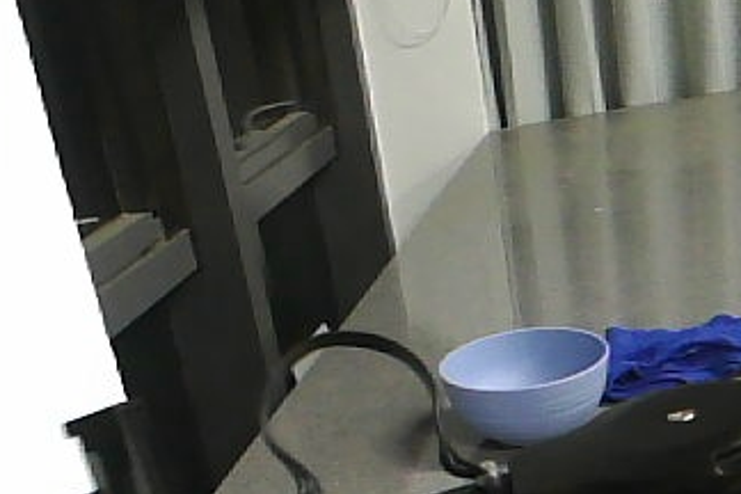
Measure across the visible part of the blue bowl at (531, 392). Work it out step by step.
Actual span ≈ 13.0 cm
Opposite edges: (451, 404), (607, 365)
Apparent span = √((607 - 451)² + (404 - 365)²) = 161 px
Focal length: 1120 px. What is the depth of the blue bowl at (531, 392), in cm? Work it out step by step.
Depth = focal length · actual span / apparent span = 1120 · 13.0 / 161 = 90.4 cm
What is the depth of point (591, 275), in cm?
138.0
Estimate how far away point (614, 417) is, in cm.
30.1
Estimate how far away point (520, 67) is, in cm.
239.7
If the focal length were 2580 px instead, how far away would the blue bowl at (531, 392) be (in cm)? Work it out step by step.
Depth = focal length · actual span / apparent span = 2580 · 13.0 / 161 = 208.3 cm
